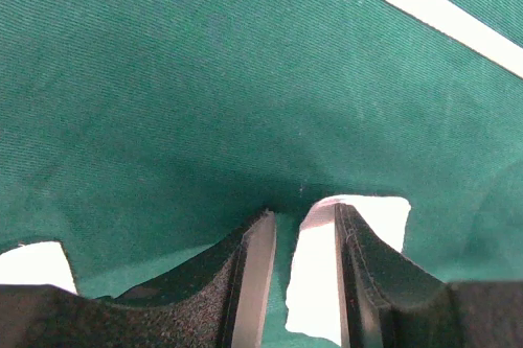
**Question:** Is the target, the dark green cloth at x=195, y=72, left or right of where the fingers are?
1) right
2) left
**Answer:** 2)

